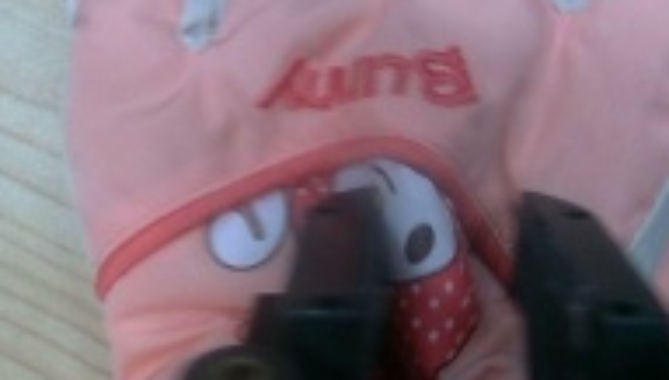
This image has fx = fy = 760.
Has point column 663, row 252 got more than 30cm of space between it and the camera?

No

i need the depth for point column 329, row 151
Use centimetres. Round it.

10cm

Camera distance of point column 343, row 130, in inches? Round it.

4in

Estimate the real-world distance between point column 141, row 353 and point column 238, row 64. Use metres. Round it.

0.04m

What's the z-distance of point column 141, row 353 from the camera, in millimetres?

98mm

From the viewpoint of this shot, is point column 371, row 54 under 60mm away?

No

